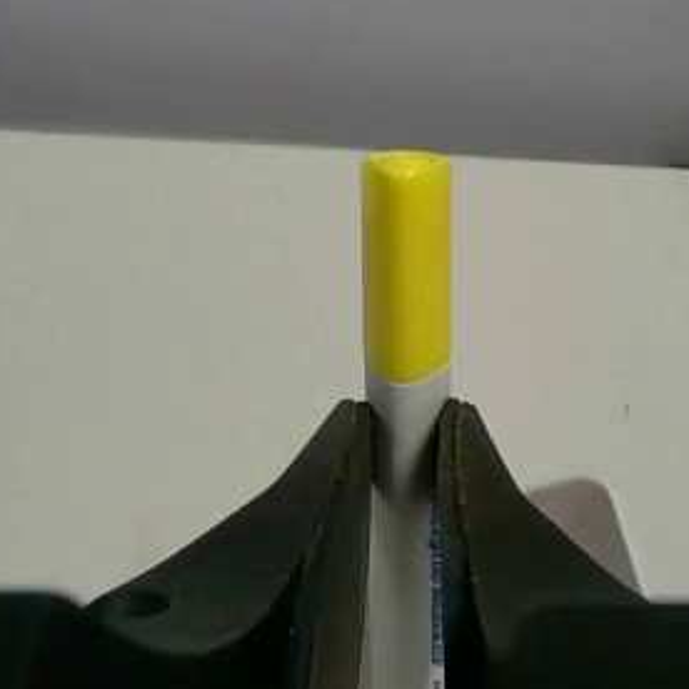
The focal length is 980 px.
What is the longest dimension of the pale yellow cap @ [403, 180]? Give it in centimetres. Number only.
3
How far does the camera sit from the pale yellow cap @ [403, 180]? Give it in centimetres. Number only.
13
